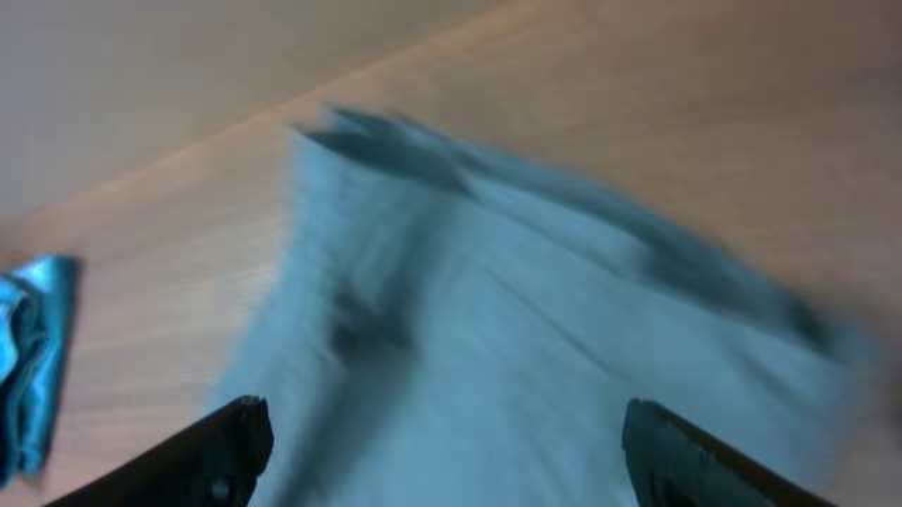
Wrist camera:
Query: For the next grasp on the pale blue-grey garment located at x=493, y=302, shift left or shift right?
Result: Right.
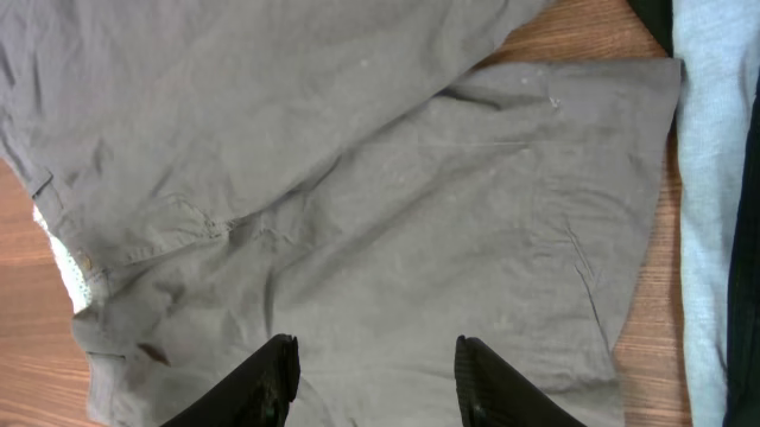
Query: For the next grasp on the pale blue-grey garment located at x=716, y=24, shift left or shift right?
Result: Right.
